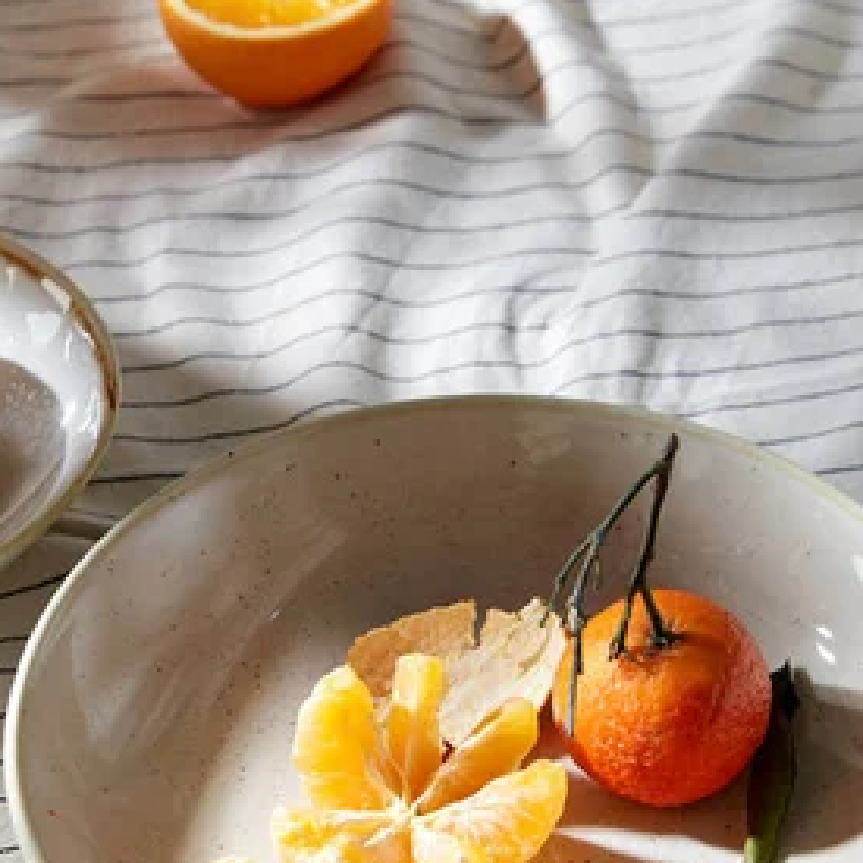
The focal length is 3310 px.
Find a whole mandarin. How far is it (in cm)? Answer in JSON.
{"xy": [666, 701], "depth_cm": 85.5}
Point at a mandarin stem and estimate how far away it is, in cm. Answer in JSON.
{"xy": [594, 566], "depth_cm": 92.9}
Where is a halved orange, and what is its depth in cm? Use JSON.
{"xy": [277, 4], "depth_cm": 122.2}
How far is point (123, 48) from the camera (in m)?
1.278
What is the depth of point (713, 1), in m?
1.268
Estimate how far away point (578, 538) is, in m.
0.944
